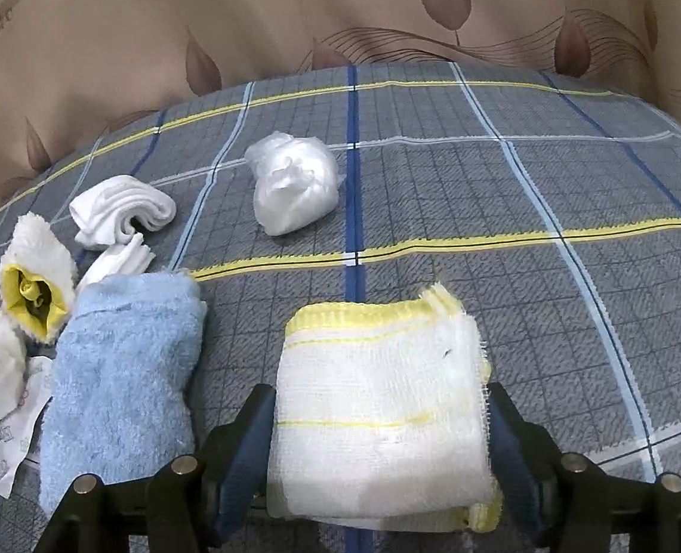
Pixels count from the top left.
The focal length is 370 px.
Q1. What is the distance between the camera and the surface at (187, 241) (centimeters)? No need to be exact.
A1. 21

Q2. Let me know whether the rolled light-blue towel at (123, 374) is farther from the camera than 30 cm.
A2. No

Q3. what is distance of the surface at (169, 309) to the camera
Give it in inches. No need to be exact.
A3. 5

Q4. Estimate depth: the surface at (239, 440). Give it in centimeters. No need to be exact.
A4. 9

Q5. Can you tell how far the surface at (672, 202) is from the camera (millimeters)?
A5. 159

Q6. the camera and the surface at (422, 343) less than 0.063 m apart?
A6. No

